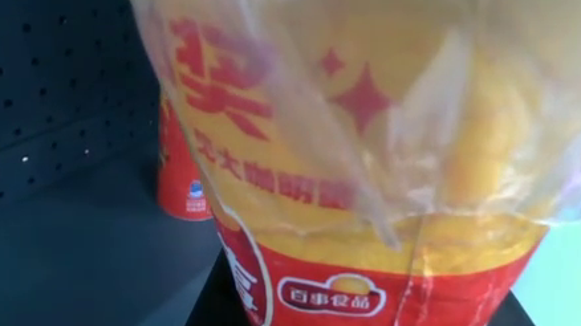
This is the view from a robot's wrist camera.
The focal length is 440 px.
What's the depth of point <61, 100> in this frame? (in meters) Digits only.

0.346

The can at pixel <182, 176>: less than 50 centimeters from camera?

yes

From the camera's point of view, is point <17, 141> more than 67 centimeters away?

no

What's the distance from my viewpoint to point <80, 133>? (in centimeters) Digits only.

37.8

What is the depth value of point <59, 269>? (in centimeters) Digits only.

32.3

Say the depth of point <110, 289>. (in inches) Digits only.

12.6

